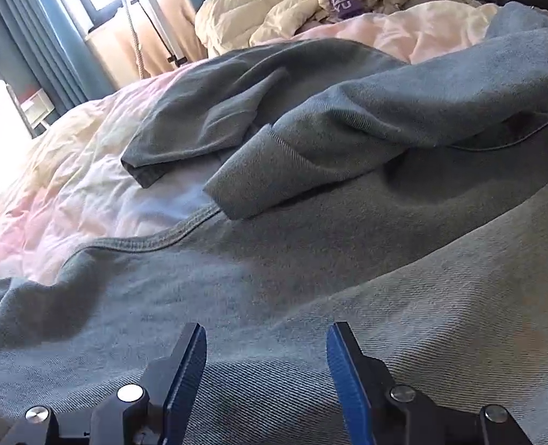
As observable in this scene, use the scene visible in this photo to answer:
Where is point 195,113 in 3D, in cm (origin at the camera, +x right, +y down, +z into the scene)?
(-8.5, -12.1, 34.3)

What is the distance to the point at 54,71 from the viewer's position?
1.379m

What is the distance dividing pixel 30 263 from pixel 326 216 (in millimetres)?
332

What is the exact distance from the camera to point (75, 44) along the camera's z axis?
1.319 m

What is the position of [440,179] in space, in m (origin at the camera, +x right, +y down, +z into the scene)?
(0.102, -0.027, 0.182)

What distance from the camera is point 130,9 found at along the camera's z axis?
1049mm

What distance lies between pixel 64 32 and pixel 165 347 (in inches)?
72.55

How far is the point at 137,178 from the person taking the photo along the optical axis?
333 mm

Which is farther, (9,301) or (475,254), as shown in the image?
(9,301)

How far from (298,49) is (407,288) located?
1.059 feet

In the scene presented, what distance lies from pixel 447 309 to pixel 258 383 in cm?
8.3

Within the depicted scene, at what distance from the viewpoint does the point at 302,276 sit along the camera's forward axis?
0.557ft

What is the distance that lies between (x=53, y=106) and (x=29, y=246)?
1.663 meters

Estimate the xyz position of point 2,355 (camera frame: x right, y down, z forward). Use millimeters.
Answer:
(-182, 85, 151)

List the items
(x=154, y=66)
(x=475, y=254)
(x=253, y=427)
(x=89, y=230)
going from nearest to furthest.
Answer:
1. (x=253, y=427)
2. (x=475, y=254)
3. (x=89, y=230)
4. (x=154, y=66)

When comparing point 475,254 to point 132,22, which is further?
point 132,22

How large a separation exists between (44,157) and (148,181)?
1.000ft

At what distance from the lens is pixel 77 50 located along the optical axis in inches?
52.71

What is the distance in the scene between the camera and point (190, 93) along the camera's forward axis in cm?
35.2

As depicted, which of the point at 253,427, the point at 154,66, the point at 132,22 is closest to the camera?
the point at 253,427

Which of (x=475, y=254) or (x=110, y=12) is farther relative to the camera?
(x=110, y=12)

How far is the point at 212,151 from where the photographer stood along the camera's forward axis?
1.048 feet

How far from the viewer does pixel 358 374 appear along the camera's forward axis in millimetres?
85
